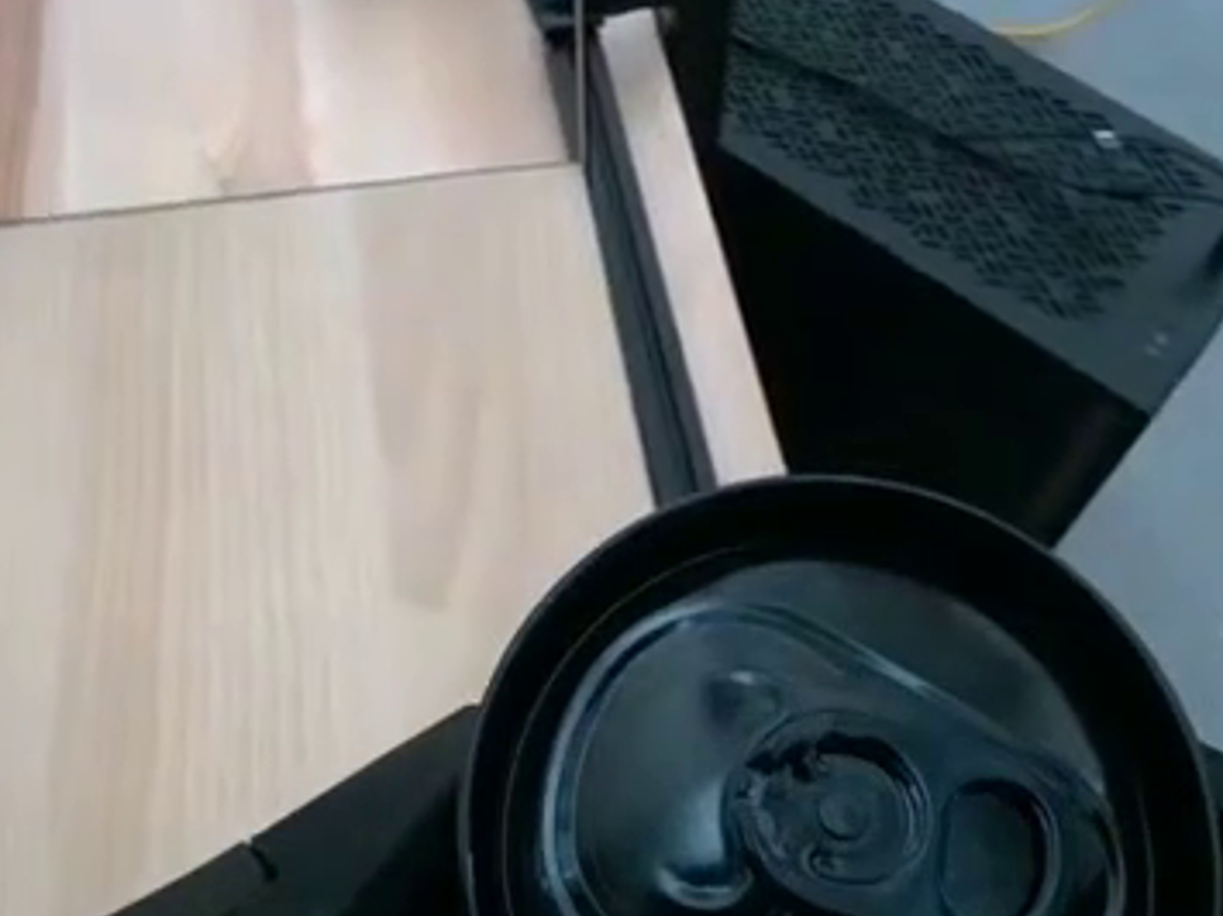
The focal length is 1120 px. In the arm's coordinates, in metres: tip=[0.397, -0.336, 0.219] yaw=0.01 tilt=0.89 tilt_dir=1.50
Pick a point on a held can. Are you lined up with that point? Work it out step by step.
Held can: pixel (825, 817)
Going straight down, the gripper lands at: (802, 756)
Offset right in the image ≈ -0.005 m, after correcting for the viewing angle (in raw pixels, the point is right of the landing spot)
Offset up in the image ≈ -0.016 m
Image right, in the arm's axes = (cos(yaw), sin(yaw)) = (cos(0.01), sin(0.01)) = (1.000, 0.010)
Image up, in the arm's axes = (-sin(yaw), cos(yaw)) = (-0.010, 1.000)
Move = offset right × image right + offset up × image up = -0.005 × (1.000, 0.010) + (-0.016) × (-0.010, 1.000) = (-0.005, -0.016) m
Goal = tip + move = (0.397, -0.336) + (-0.005, -0.016) = (0.392, -0.352) m
Distance to move = √((-0.005)² + (-0.016)²) = 0.017 m
Lined up (within 0.02 m)? 0.017 < 0.02, so yes
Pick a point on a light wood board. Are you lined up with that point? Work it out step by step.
Light wood board: pixel (235, 459)
Going straight down, the gripper lands at: (802, 756)
Offset right in the image ≈ -0.121 m
Offset up in the image ≈ 0.137 m
Image right, in the arm's axes = (cos(yaw), sin(yaw)) = (cos(0.01), sin(0.01)) = (1.000, 0.010)
Image up, in the arm's axes = (-sin(yaw), cos(yaw)) = (-0.010, 1.000)
Move = offset right × image right + offset up × image up = -0.121 × (1.000, 0.010) + 0.137 × (-0.010, 1.000) = (-0.122, 0.136) m
Goal = tip + move = (0.397, -0.336) + (-0.122, 0.136) = (0.275, -0.200) m
Distance to move = √((-0.122)² + 0.136²) = 0.183 m
Lined up (within 0.02 m)? 0.183 ≥ 0.02, so no
